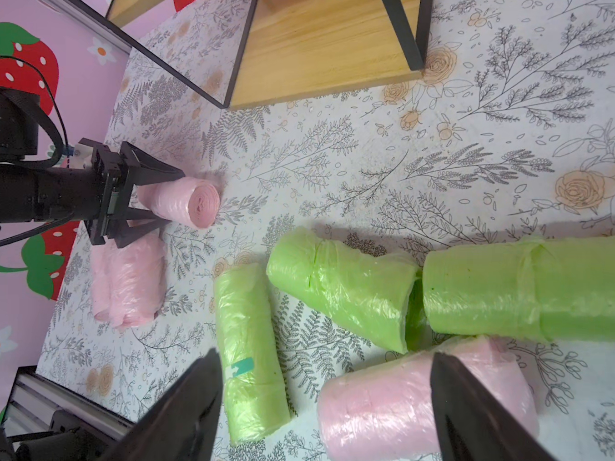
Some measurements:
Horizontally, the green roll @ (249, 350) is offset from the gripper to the left.
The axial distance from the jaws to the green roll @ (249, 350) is 5.0 in.
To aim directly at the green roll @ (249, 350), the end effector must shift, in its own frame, down.
